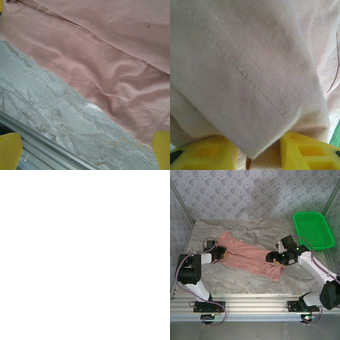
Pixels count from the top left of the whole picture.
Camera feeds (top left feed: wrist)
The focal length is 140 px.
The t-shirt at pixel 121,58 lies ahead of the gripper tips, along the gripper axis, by 133 millimetres.
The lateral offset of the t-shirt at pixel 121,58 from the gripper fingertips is 52 millimetres to the right.
